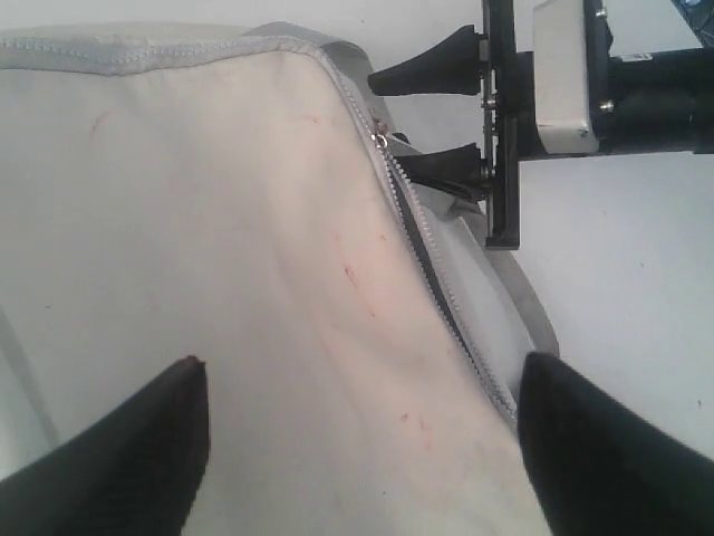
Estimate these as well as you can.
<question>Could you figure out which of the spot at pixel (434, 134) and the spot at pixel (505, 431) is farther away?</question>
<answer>The spot at pixel (434, 134)</answer>
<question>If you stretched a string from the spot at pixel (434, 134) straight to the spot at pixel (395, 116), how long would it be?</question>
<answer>3.7 cm</answer>
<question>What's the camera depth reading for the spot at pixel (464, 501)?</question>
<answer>26.4 cm</answer>
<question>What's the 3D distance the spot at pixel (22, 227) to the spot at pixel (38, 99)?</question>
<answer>6.2 cm</answer>
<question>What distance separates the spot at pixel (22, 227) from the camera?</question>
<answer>21.9 cm</answer>
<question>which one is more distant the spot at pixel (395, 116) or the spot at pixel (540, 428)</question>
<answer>The spot at pixel (395, 116)</answer>
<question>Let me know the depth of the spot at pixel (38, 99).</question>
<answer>24.3 cm</answer>
